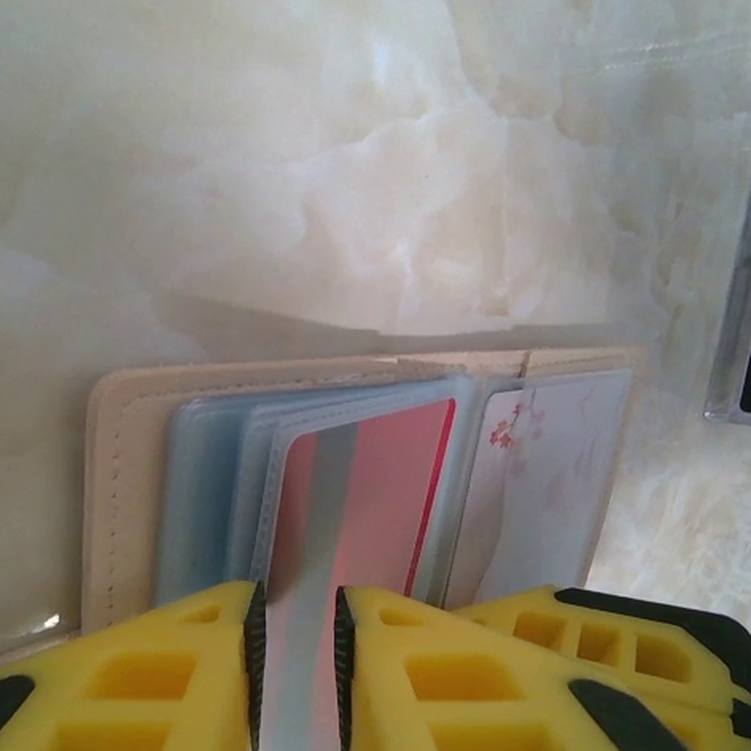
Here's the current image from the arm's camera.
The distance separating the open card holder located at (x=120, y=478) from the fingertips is 3.4 centimetres.
